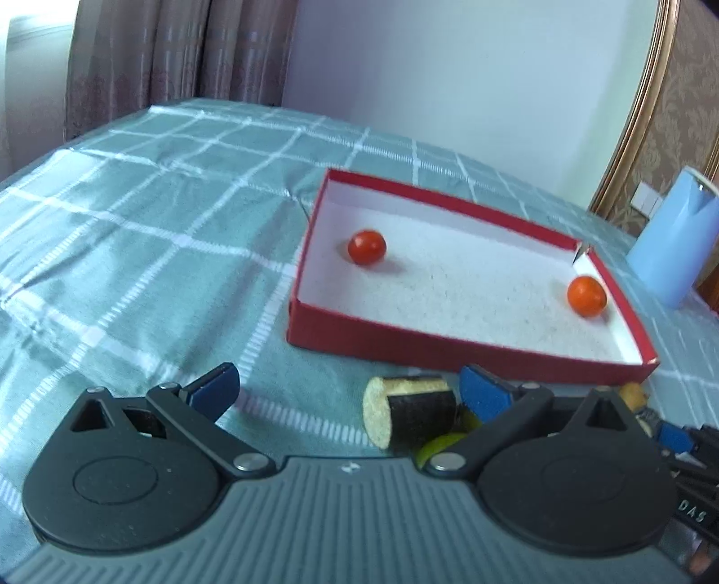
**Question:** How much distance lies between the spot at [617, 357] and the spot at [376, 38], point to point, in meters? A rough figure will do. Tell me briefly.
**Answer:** About 1.19 m, straight-line.

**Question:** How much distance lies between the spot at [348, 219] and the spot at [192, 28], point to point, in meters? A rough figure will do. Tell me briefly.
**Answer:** About 0.84 m, straight-line.

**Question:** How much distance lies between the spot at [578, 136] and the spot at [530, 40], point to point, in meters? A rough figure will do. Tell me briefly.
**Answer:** About 0.36 m, straight-line.

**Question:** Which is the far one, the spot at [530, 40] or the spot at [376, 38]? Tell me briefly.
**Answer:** The spot at [376, 38] is the more distant one.

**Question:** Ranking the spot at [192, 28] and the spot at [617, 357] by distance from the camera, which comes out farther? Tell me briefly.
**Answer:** The spot at [192, 28], by depth.

